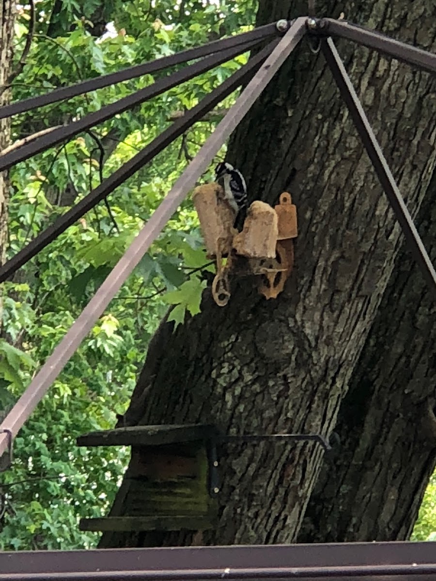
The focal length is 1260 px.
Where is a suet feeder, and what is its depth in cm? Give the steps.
Pixel: (247, 242)
Edges: (196, 188), (286, 279)
Apparent span = √((286 − 196)² + (279 − 188)²) = 128 px
Physical span ≈ 25.8 cm
Depth = focal length × physical span / apparent span = 1260 × 25.8 / 128 = 254.0 cm
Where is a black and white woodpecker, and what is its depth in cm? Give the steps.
Pixel: (233, 191)
Edges: (224, 161), (241, 229)
Apparent span = √((241 − 224)² + (229 − 161)²) = 70 px
Physical span ≈ 14.4 cm
Depth = focal length × physical span / apparent span = 1260 × 14.4 / 70 = 259.2 cm
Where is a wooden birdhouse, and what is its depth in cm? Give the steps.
Pixel: (160, 479)
Edges: (82, 529), (213, 429)
Apparent span = √((213 − 82)² + (529 − 429)²) = 165 px
Physical span ≈ 36.9 cm
Depth = focal length × physical span / apparent span = 1260 × 36.9 / 165 = 281.8 cm
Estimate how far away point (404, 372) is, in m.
3.154
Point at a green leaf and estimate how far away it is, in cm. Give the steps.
Pixel: (186, 298)
Edges: (169, 320), (200, 280)
Apparent span = √((200 − 169)² + (320 − 280)²) = 51 px
Physical span ≈ 11.0 cm
Depth = focal length × physical span / apparent span = 1260 × 11.0 / 51 = 271.8 cm
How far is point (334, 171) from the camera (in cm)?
268.0
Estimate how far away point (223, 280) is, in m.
2.562
